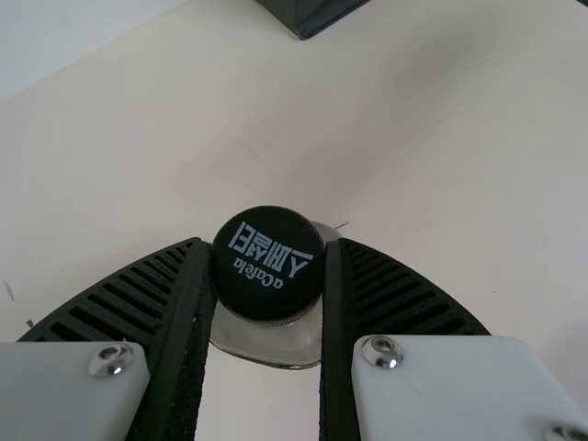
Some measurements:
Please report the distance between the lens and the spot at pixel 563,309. 0.28 metres
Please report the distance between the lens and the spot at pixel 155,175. 0.33 metres
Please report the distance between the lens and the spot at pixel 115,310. 0.09 metres
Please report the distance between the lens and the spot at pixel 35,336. 0.08 metres
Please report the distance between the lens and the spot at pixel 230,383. 0.27 metres
